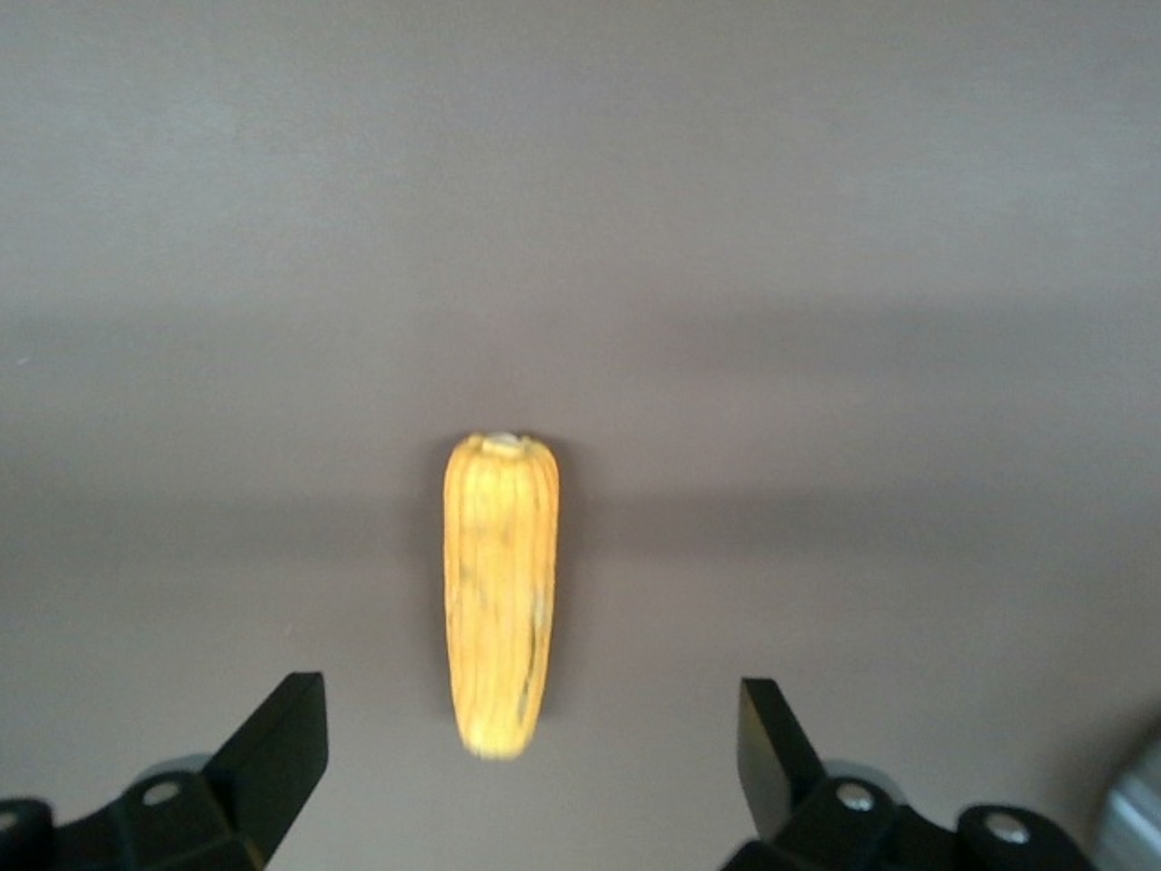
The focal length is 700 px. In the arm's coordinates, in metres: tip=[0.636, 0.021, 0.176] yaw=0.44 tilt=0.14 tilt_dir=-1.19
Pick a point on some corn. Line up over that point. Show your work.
Corn: pixel (501, 485)
Spot straight below the gripper: (559, 494)
Gap right in the image ≈ -0.023 m
Gap up in the image ≈ 0.008 m
Image right, in the arm's axes = (cos(yaw), sin(yaw)) = (cos(0.44), sin(0.44)) = (0.905, 0.426)
Image up, in the arm's axes = (-sin(yaw), cos(yaw)) = (-0.426, 0.905)
Move = gap right × image right + gap up × image up = -0.023 × (0.905, 0.426) + 0.008 × (-0.426, 0.905) = (-0.024, -0.003) m
New position = tip + move = (0.636, 0.021) + (-0.024, -0.003) = (0.612, 0.018) m
Distance to move = √((-0.024)² + (-0.003)²) = 0.024 m
Lined up already (within 0.02 m)? 0.024 ≥ 0.02, so no
